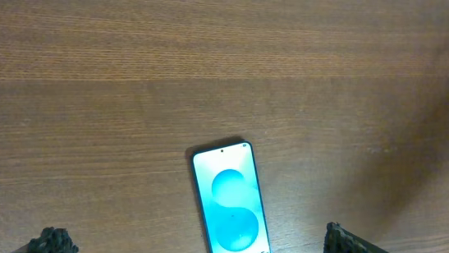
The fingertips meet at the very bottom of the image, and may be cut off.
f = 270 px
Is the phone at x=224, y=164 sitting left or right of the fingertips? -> right
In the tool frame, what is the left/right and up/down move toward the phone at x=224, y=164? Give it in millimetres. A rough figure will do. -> right 29, down 82
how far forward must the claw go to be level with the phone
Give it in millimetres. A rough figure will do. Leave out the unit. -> 201
